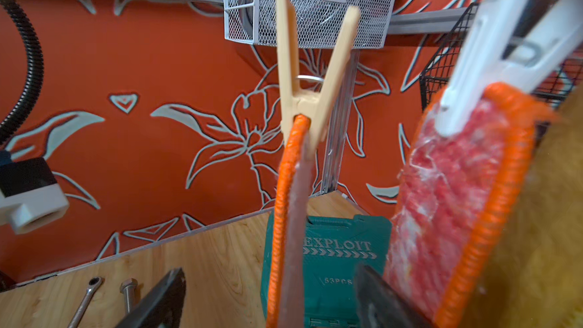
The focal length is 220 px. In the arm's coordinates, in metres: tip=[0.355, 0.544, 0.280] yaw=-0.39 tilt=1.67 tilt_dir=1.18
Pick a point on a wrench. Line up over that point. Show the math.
Wrench: pixel (83, 308)
Going straight down, the gripper lands at: (271, 278)
Offset right in the image ≈ -0.265 m
Offset up in the image ≈ 0.156 m, ignoring height (the point only appears below the landing spot because of the viewpoint)
Image right, in the arm's axes = (cos(yaw), sin(yaw)) = (cos(-0.39), sin(-0.39)) = (0.925, -0.380)
Image up, in the arm's axes = (-sin(yaw), cos(yaw)) = (0.380, 0.925)
Move = offset right × image right + offset up × image up = -0.265 × (0.925, -0.380) + 0.156 × (0.380, 0.925) = (-0.186, 0.245) m
Goal = tip + move = (0.355, 0.544) + (-0.186, 0.245) = (0.169, 0.789) m
Distance to move = √((-0.186)² + 0.245²) = 0.308 m
Lined up to begin with (within 0.02 m)? 0.308 ≥ 0.02, so no
